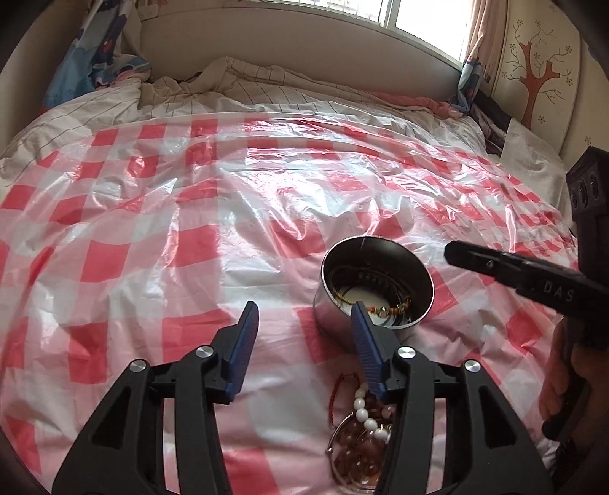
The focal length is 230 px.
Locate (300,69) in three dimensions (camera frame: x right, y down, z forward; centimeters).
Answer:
(-0.8, -71.4, 74.0)

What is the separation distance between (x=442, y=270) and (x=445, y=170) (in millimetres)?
391

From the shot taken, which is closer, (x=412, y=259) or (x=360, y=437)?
(x=360, y=437)

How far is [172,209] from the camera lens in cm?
25.5

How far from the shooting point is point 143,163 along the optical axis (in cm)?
31.6

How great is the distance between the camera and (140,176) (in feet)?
0.99

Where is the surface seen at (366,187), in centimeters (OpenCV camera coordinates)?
(10.0, -9.4, 34.9)

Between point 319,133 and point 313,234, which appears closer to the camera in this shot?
point 313,234

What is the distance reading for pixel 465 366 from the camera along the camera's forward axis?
0.06 meters

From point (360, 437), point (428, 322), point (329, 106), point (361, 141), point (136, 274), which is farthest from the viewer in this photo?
point (329, 106)

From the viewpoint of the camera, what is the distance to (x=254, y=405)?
0.422 ft

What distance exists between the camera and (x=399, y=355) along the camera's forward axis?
7.2cm

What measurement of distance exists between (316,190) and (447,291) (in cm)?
21.6

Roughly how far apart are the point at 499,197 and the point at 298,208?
49.8 centimetres

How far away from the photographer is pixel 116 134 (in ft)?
1.06

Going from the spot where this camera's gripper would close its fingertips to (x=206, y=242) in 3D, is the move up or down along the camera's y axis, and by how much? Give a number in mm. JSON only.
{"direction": "up", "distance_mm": 40}

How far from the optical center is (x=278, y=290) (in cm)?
20.2

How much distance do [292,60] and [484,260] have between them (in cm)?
96.3

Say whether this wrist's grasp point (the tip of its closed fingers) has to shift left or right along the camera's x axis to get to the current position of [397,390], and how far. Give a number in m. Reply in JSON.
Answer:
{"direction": "right", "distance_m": 0.030}

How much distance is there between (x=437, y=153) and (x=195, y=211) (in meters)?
0.65

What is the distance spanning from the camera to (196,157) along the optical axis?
34.3cm

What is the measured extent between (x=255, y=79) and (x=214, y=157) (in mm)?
593

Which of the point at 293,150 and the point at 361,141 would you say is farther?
the point at 361,141

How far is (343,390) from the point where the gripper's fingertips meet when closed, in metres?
0.08

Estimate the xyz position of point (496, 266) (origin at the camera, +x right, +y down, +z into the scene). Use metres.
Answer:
(0.127, 0.012, 0.115)

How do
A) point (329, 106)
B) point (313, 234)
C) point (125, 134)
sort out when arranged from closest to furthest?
point (313, 234) → point (125, 134) → point (329, 106)

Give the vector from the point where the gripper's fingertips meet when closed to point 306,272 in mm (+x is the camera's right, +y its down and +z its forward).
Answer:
(4, -12, 96)
